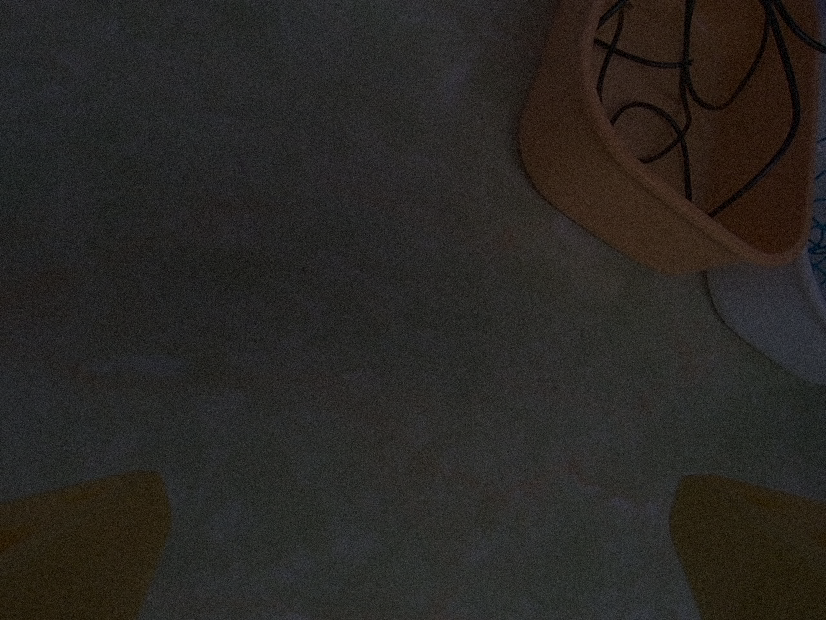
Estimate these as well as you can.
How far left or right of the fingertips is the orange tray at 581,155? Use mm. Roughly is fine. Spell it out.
Seventy-three millimetres to the right.
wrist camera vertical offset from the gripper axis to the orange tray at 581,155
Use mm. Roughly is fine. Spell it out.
Twenty-one millimetres up.
